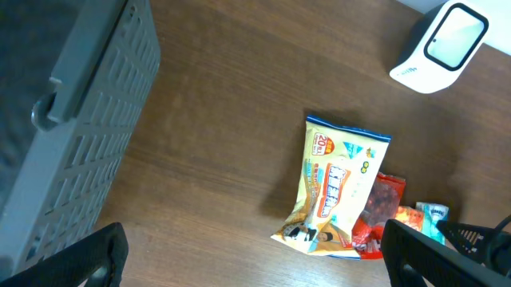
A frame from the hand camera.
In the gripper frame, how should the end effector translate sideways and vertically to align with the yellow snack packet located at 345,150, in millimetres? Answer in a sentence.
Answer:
To line the gripper up with the yellow snack packet located at 345,150 in its own frame, it should move 143 mm right and 120 mm down.
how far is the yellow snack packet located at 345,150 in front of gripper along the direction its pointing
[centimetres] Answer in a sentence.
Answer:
For the fingertips to be even with the yellow snack packet located at 345,150, the arm must advance 30.1 cm.
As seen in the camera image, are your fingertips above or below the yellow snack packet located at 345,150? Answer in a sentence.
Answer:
The fingertips appear below the yellow snack packet located at 345,150 in the camera image.
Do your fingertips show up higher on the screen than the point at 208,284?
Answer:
Yes.
